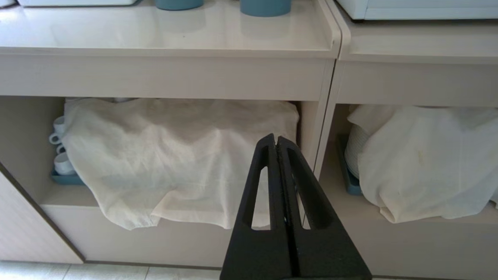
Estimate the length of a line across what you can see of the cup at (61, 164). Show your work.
Real size ≈ 7.1 cm
Edges: (57, 155), (67, 175)
Apparent size = √((67 - 57)² + (175 - 155)²) = 22 px
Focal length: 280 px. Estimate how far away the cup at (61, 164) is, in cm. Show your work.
Distance from the camera = focal length · real size / apparent size = 280 · 7.1 / 22 = 90.4 cm
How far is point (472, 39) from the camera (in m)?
0.523
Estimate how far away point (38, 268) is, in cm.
112.2
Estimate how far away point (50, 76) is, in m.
0.546
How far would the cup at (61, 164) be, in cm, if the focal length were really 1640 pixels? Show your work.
Distance from the camera = focal length · real size / apparent size = 1640 · 7.1 / 22 = 529.3 cm
